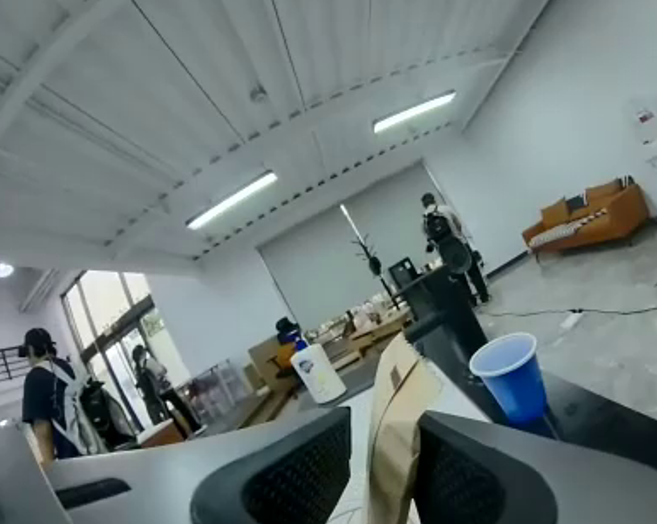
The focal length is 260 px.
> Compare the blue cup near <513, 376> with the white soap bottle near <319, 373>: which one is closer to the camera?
The blue cup.
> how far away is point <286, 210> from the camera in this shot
Around 467.0 cm.
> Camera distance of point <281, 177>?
Around 370.6 cm.
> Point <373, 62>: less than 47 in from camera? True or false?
False.
